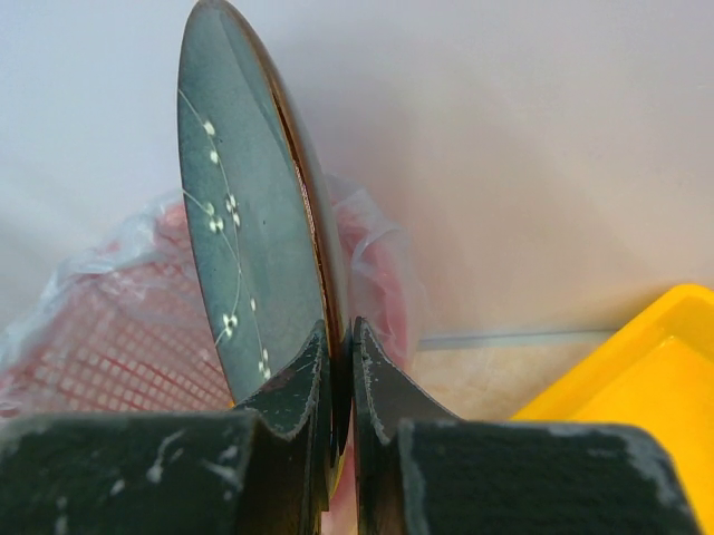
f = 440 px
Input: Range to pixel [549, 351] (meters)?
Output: 0.41 meters
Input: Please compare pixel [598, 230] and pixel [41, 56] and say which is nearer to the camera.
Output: pixel [41, 56]
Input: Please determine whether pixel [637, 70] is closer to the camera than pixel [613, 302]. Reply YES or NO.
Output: YES
